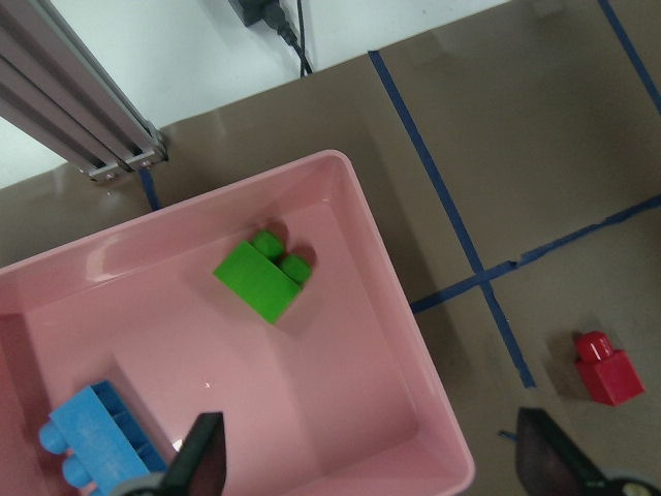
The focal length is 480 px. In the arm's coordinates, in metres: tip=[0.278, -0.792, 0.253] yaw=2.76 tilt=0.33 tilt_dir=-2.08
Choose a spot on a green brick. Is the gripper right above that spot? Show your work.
Green brick: at (246, 271)
Going straight down, the gripper lands at: (336, 380)
Offset right in the picture ≈ -0.072 m
Offset up in the picture ≈ 0.088 m
Picture right, in the arm's axes = (cos(yaw), sin(yaw)) = (cos(2.76), sin(2.76)) = (-0.928, 0.372)
Picture up, in the arm's axes = (-sin(yaw), cos(yaw)) = (-0.372, -0.928)
Move = offset right · picture right + offset up · picture up = -0.072 · (-0.928, 0.372) + 0.088 · (-0.372, -0.928) = (0.034, -0.108) m
Goal = tip + move = (0.278, -0.792) + (0.034, -0.108) = (0.312, -0.900) m
Distance to move = √(0.034² + (-0.108)²) = 0.113 m
Lined up (within 0.02 m)? 0.113 ≥ 0.02, so no
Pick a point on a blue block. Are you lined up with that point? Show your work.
Blue block: at (93, 424)
Going straight down, the gripper lands at: (336, 380)
Offset right in the picture ≈ -0.186 m
Offset up in the picture ≈ -0.027 m
Picture right, in the arm's axes = (cos(yaw), sin(yaw)) = (cos(2.76), sin(2.76)) = (-0.928, 0.372)
Picture up, in the arm's axes = (-sin(yaw), cos(yaw)) = (-0.372, -0.928)
Move = offset right · picture right + offset up · picture up = -0.186 · (-0.928, 0.372) + (-0.027) · (-0.372, -0.928) = (0.183, -0.044) m
Goal = tip + move = (0.278, -0.792) + (0.183, -0.044) = (0.461, -0.836) m
Distance to move = √(0.183² + (-0.044)²) = 0.188 m
Lined up (within 0.02 m)? 0.188 ≥ 0.02, so no
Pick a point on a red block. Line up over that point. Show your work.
Red block: at (609, 376)
Going straight down, the gripper lands at: (336, 380)
Offset right in the picture ≈ 0.224 m
Offset up in the picture ≈ -0.002 m
Picture right, in the arm's axes = (cos(yaw), sin(yaw)) = (cos(2.76), sin(2.76)) = (-0.928, 0.372)
Picture up, in the arm's axes = (-sin(yaw), cos(yaw)) = (-0.372, -0.928)
Move = offset right · picture right + offset up · picture up = 0.224 · (-0.928, 0.372) + (-0.002) · (-0.372, -0.928) = (-0.207, 0.085) m
Goal = tip + move = (0.278, -0.792) + (-0.207, 0.085) = (0.071, -0.707) m
Distance to move = √((-0.207)² + 0.085²) = 0.224 m
Lined up to begin with (within 0.02 m)? 0.224 ≥ 0.02, so no
